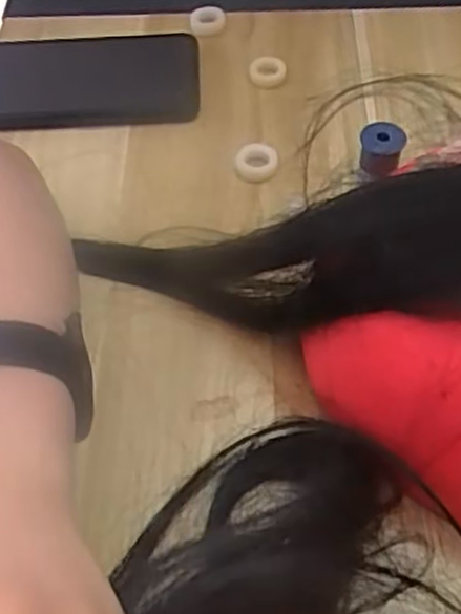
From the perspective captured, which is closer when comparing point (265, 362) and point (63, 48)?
point (265, 362)

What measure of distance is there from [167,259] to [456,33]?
0.849ft

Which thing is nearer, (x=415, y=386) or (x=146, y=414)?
(x=415, y=386)

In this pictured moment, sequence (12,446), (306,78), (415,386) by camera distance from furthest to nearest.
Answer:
1. (306,78)
2. (415,386)
3. (12,446)

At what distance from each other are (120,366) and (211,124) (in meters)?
0.170

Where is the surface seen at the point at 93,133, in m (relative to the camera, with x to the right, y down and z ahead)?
(-0.083, -0.105, 0.448)

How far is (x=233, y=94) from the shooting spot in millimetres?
465

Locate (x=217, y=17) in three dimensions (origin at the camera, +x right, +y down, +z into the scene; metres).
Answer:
(-0.009, -0.198, 0.503)

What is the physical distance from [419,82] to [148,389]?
253 mm

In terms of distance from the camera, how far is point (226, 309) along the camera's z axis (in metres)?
0.361

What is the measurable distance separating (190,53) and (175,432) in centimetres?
26.0

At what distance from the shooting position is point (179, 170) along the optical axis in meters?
0.431

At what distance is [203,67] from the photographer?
475 millimetres

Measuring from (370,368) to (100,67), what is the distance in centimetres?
29.8

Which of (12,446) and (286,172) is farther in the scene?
(286,172)

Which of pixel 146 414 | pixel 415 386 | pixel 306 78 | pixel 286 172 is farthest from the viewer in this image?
pixel 306 78

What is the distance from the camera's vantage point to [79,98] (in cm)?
46.8

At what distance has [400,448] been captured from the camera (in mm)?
278

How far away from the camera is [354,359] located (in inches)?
11.38

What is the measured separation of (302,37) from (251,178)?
133mm

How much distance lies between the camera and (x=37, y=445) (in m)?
0.230

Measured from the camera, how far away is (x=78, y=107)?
46.6cm

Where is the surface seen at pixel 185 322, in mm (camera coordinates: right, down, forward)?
(-22, 8, 373)
